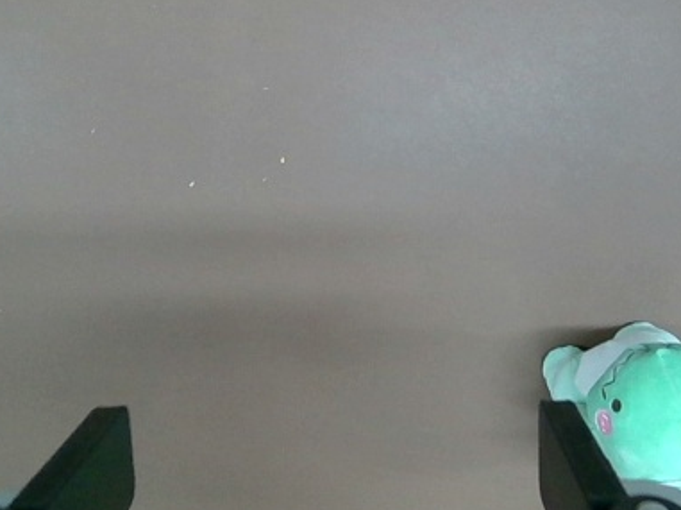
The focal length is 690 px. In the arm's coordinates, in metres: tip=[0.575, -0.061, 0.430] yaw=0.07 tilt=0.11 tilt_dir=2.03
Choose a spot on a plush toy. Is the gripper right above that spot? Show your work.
Plush toy: pixel (665, 410)
Spot straight below the gripper: (386, 226)
Error right in the picture ≈ 0.173 m
Error up in the picture ≈ -0.095 m
Picture right, in the arm's axes = (cos(yaw), sin(yaw)) = (cos(0.07), sin(0.07)) = (0.998, 0.070)
Picture up, in the arm's axes = (-sin(yaw), cos(yaw)) = (-0.070, 0.998)
Move = error right × picture right + error up × picture up = 0.173 × (0.998, 0.070) + (-0.095) × (-0.070, 0.998) = (0.179, -0.083) m
Goal = tip + move = (0.575, -0.061) + (0.179, -0.083) = (0.754, -0.144) m
Distance to move = √(0.179² + (-0.083)²) = 0.197 m
Lined up (within 0.02 m)? 0.197 ≥ 0.02, so no
